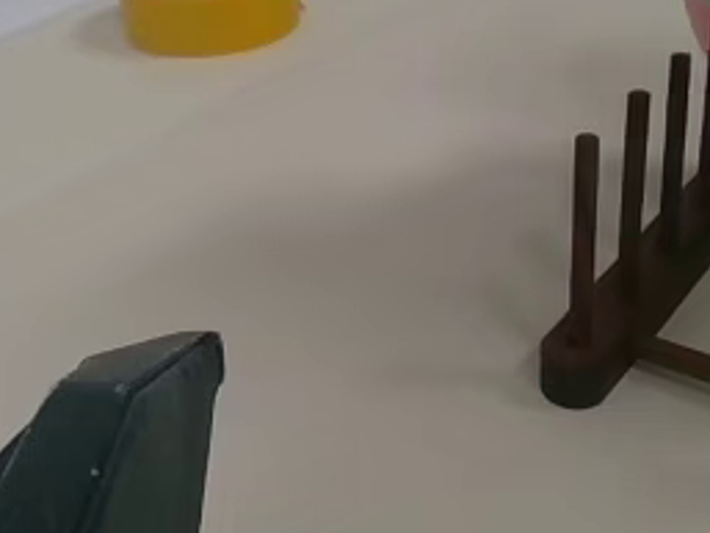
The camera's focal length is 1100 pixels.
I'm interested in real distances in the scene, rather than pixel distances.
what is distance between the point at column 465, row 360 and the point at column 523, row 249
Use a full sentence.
The 3D distance between the point at column 465, row 360 and the point at column 523, row 249 comes to 74 mm.
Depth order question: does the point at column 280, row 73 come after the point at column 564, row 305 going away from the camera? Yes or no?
yes
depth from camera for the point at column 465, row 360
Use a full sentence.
Measured from the camera, the point at column 465, row 360 is 375 mm away.
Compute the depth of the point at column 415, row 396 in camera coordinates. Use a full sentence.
Relative to the camera, the point at column 415, row 396 sits at a depth of 362 mm.
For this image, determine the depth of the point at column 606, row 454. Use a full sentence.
From the lens, the point at column 606, row 454 is about 330 mm away.
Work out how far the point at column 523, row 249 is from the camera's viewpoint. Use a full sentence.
The distance from the camera to the point at column 523, row 249 is 431 mm.
